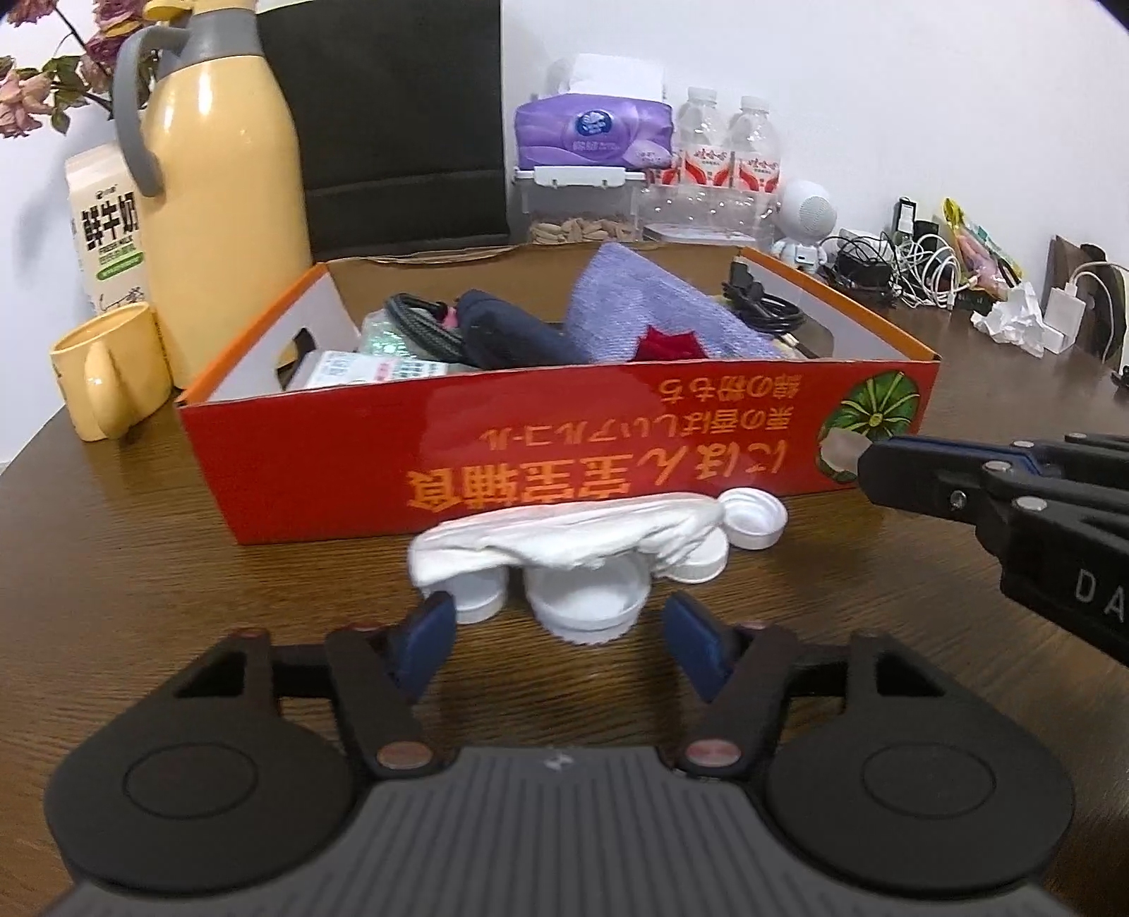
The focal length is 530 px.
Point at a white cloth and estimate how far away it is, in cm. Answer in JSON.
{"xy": [664, 527], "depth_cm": 14.1}
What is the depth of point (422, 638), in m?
0.112
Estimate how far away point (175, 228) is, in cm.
25.8
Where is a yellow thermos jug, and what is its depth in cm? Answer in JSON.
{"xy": [209, 154], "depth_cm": 24.2}
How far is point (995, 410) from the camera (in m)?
0.314
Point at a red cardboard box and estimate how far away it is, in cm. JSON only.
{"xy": [394, 456], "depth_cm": 18.1}
